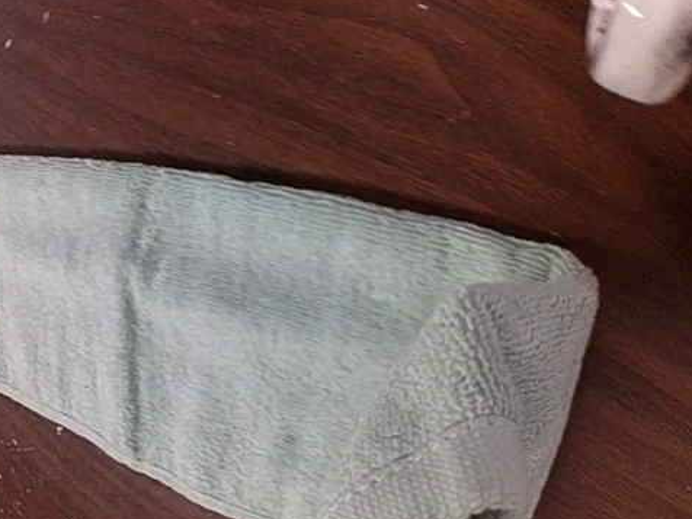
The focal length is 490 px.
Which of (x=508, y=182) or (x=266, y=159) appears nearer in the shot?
(x=508, y=182)

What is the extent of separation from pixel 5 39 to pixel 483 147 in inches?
9.72

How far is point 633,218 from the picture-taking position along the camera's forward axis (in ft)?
0.41

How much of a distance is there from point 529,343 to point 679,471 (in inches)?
3.48

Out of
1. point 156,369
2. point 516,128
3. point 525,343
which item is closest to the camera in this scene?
point 525,343

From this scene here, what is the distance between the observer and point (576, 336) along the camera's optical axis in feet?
0.36

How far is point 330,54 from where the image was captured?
5.91 inches

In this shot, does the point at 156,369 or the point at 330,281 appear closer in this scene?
the point at 330,281

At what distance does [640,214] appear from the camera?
0.413ft

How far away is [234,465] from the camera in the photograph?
0.17 m

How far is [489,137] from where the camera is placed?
0.14m

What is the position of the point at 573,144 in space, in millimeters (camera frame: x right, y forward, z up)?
(66, 130, 34)

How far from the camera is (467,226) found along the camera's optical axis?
0.464 ft

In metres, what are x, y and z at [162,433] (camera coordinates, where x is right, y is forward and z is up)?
(-0.076, 0.184, -0.071)

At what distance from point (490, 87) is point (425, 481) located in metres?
0.11

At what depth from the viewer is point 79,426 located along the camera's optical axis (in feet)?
0.67

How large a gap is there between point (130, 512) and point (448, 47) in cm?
24.3

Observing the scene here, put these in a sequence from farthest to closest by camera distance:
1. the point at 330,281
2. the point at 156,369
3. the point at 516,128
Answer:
the point at 156,369 > the point at 330,281 > the point at 516,128

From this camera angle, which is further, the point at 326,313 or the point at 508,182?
the point at 326,313

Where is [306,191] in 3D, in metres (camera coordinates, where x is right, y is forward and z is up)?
(-0.013, 0.157, 0.022)

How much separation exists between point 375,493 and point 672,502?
0.404 ft

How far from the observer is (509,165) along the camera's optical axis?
13.7 centimetres
